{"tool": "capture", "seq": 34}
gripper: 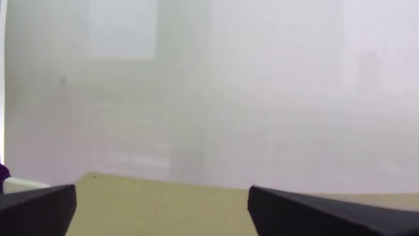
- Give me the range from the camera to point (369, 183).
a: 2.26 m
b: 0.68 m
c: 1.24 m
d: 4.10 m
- b
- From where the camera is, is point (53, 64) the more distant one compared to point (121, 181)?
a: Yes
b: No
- a
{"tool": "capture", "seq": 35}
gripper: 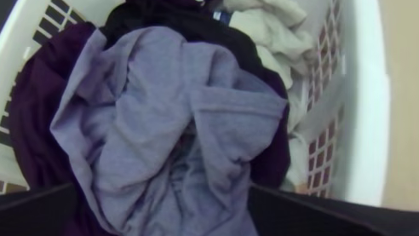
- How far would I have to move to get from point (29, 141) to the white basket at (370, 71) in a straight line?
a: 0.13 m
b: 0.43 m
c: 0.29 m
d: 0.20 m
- c
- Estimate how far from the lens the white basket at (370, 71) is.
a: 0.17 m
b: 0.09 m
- a
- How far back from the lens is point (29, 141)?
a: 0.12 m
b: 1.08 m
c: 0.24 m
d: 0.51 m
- c
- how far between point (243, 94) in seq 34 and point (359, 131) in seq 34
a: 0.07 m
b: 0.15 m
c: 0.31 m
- c
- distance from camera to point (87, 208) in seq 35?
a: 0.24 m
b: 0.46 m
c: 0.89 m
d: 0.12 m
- a
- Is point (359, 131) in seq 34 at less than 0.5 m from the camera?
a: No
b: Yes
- a
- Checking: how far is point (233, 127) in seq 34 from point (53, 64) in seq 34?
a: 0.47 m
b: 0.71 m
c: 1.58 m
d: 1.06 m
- a
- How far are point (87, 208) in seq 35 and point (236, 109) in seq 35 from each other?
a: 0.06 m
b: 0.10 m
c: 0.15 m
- c
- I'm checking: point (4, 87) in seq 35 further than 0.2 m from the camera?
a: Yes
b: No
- a
